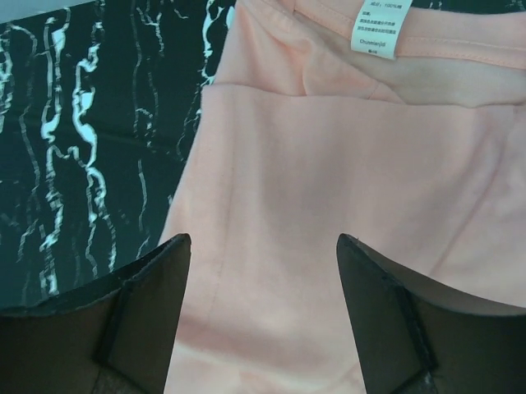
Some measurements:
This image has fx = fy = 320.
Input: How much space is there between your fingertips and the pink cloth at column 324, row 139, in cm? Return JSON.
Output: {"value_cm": 8.2}
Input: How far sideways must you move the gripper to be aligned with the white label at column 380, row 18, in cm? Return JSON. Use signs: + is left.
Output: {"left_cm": -6.7}
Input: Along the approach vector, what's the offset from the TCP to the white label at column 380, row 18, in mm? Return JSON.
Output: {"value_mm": 114}
